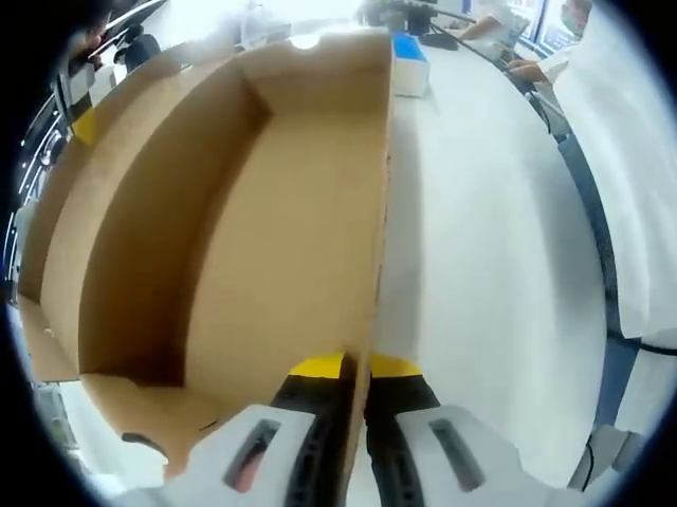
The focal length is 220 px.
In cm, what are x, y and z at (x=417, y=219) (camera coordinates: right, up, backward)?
(4.9, 2.8, -15.7)

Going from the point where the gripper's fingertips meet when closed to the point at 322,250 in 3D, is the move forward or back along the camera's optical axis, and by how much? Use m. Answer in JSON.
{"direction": "forward", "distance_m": 0.027}

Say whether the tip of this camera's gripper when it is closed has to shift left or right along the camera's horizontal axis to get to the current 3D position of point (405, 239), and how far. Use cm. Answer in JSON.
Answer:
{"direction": "right", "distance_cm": 4.1}

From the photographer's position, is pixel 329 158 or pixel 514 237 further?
pixel 329 158

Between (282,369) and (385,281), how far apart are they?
0.289 feet

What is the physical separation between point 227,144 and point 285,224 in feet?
0.375

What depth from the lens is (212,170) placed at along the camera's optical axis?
0.166 m

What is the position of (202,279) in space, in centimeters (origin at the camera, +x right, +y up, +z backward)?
(-11.8, -1.7, -14.9)

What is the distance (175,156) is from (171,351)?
158 millimetres

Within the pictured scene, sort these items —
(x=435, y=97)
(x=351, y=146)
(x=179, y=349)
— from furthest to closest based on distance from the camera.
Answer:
(x=435, y=97) → (x=351, y=146) → (x=179, y=349)

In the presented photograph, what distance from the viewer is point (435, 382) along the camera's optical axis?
118 millimetres

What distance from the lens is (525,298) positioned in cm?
12.9

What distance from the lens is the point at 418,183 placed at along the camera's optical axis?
168 mm

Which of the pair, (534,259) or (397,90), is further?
(397,90)

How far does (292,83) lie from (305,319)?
0.220 meters

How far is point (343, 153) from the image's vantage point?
0.180 metres

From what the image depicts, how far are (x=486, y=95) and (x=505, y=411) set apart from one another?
38.5 cm

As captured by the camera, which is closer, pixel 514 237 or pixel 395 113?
pixel 514 237

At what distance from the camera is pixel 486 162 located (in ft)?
0.570

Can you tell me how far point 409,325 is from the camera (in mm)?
132

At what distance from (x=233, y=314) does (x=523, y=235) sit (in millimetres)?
235

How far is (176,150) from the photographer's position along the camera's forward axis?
0.121 metres

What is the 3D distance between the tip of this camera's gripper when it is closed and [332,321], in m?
0.017

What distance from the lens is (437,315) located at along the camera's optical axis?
13.3 cm

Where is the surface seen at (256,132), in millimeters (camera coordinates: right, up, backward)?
(-104, 138, -204)

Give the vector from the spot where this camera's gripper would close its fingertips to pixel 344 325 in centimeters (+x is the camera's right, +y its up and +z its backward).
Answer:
(-0.1, 0.8, -0.9)

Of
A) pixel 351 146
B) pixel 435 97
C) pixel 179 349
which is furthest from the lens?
pixel 435 97
